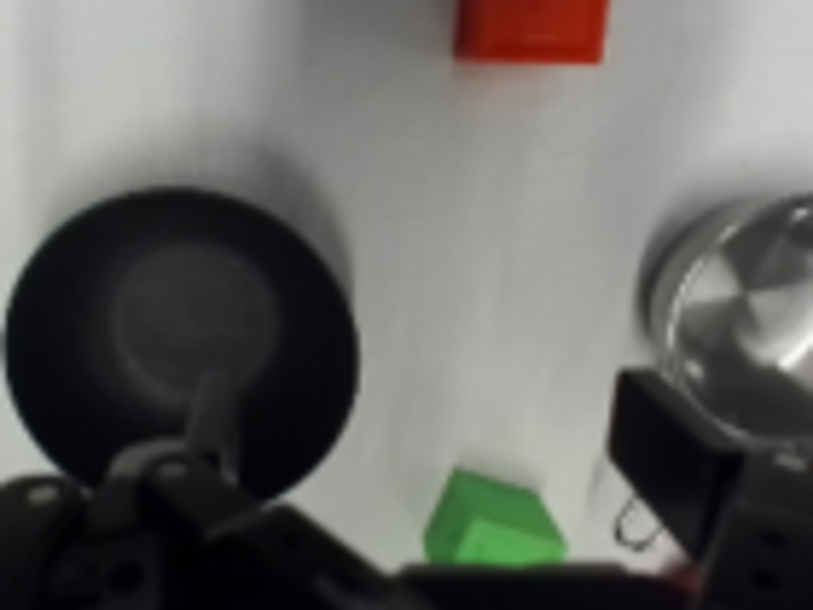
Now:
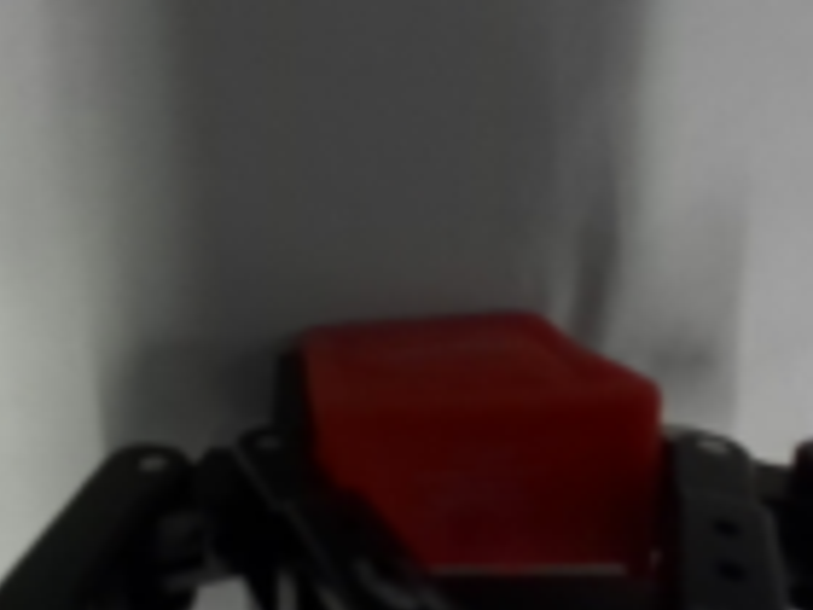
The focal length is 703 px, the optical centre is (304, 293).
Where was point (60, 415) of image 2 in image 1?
out of view
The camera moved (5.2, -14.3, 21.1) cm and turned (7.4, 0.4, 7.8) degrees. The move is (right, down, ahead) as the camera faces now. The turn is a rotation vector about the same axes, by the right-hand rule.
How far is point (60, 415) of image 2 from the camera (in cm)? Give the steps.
Match in image 1: out of view, so can't triangulate
Estimated depth ≈ 16.0 cm
